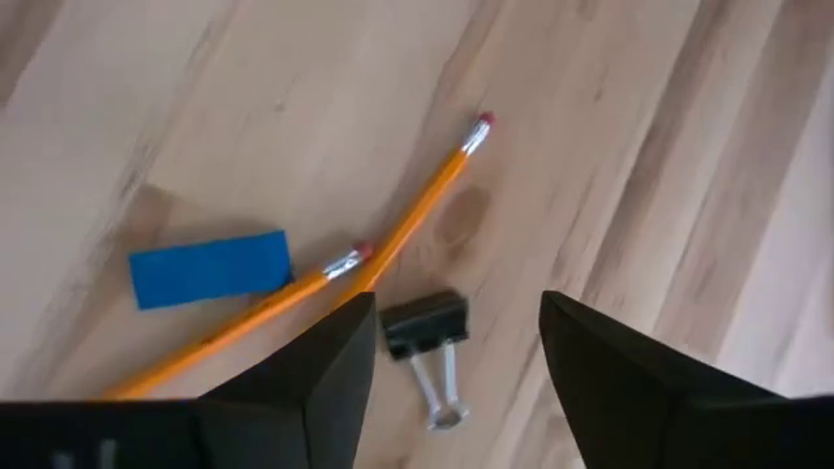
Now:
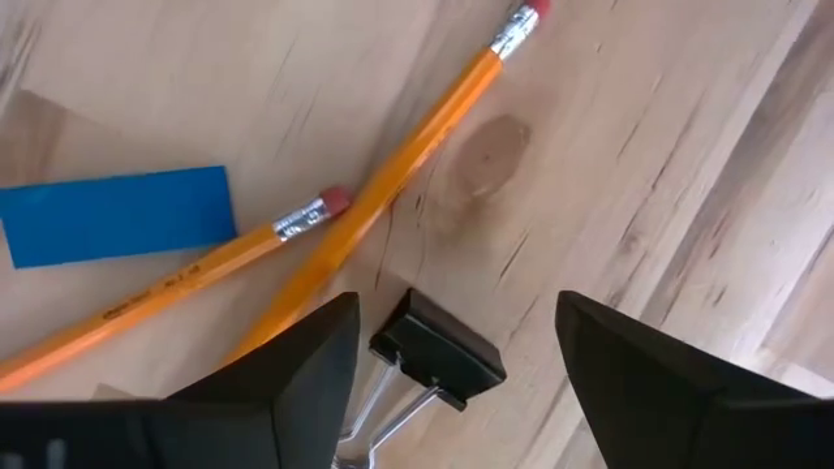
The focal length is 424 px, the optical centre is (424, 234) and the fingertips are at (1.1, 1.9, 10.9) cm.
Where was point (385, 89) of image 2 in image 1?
[392, 174]
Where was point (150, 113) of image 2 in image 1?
[233, 196]
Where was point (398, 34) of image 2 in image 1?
[400, 140]
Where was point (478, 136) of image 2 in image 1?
[455, 202]
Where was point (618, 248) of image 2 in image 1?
[552, 271]
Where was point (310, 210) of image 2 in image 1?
[347, 258]
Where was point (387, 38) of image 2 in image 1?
[393, 143]
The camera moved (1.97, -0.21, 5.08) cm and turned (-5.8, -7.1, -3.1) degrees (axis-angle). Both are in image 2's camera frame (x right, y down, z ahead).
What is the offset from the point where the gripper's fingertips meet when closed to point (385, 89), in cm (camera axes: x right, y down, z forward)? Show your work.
Match in image 1: (392, 174)
Lens distortion: small
Without the rotation = (392, 174) rotated by (5.8, 7.1, 3.1) degrees = (449, 129)
Shift in x = 449 - 385 = 64 px
Pixels from centre = 449 - 424 = 25 px
Depth = (focal length · move right - pixels from centre · move ahead) / shift = (424 · 1.97 - 25 · 5.08) / 64 = (835.28 - 127) / 64 = 708.28 / 64 = 11.1 cm
Right of the camera = (x - centre x) · depth / focal length = (385 - 424) · 11.1 / 424 = -1.0 cm
Down from the camera = (y - centre y) · depth / focal length = (89 - 234) · 11.1 / 424 = -3.8 cm
From the fingertips = (right, down, depth) - fingertips = (-1.0, -3.8, 11.1) - (1.1, 1.9, 10.9) = (-2.1, -5.7, 0.2) cm
Would the fingertips close on that exact spot? no
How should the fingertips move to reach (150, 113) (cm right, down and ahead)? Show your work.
Match in image 1: (233, 196)
Lens distortion: small
Without the rotation = (233, 196) rotated by (5.8, 7.1, 3.1) degrees = (294, 146)
Shift in x = 294 - 150 = 144 px
Pixels from centre = 294 - 424 = -130 px
Depth = (focal length · move right - pixels from centre · move ahead) / shift = (424 · 1.97 - (-130) · 5.08) / 144 = (835.28 - (-660.4)) / 144 = 1495.68 / 144 = 10.4 cm
Right of the camera = (x - centre x) · depth / focal length = (150 - 424) · 10.4 / 424 = -6.7 cm
Down from the camera = (y - centre y) · depth / focal length = (113 - 234) · 10.4 / 424 = -3.0 cm
From the fingertips = (right, down, depth) - fingertips = (-6.7, -3.0, 10.4) - (1.1, 1.9, 10.9) = (-7.8, -4.9, -0.5) cm
Would the fingertips close on that exact spot? no
